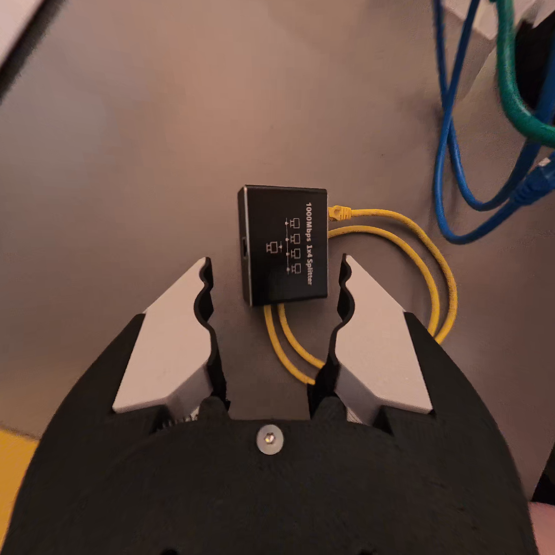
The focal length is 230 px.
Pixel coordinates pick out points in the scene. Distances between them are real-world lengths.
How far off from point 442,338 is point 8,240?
374 millimetres

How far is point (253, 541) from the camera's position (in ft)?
0.12

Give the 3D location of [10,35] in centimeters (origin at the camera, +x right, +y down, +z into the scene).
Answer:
(-20.9, -18.9, 18.2)

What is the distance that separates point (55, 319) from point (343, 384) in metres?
0.23

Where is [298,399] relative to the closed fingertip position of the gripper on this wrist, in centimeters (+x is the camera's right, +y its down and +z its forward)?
(1.9, 12.1, 5.2)

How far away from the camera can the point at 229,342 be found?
0.20 m

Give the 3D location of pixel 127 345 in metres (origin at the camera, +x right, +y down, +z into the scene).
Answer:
(-0.050, 0.023, 0.077)

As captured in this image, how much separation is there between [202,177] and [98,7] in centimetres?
16.3

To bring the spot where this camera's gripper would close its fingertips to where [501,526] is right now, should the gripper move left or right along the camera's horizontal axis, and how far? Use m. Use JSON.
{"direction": "right", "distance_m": 0.041}

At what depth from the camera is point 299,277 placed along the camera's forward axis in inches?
6.76

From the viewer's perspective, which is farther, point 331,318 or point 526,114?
point 331,318

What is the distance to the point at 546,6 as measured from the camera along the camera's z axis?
0.19m

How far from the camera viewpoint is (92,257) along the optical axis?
0.19 m

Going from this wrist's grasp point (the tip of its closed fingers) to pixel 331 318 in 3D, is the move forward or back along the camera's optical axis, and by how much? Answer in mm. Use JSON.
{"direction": "forward", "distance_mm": 57}

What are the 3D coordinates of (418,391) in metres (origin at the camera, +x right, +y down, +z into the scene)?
(0.038, 0.031, 0.063)

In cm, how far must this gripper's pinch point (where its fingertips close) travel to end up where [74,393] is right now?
11.4

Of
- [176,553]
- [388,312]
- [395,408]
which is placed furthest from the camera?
[388,312]

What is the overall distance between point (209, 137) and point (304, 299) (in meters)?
0.16

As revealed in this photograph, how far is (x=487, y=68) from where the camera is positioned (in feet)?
0.76

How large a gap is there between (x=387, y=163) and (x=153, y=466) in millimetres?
258

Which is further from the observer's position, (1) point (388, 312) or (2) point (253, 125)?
(2) point (253, 125)

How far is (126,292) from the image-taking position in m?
0.19

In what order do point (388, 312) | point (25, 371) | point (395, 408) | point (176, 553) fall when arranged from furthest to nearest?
1. point (25, 371)
2. point (388, 312)
3. point (395, 408)
4. point (176, 553)

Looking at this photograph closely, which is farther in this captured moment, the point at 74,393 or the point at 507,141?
the point at 507,141

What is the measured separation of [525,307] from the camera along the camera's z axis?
229 mm

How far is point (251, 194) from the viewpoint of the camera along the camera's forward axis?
6.03 inches

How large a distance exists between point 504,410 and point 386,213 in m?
0.22
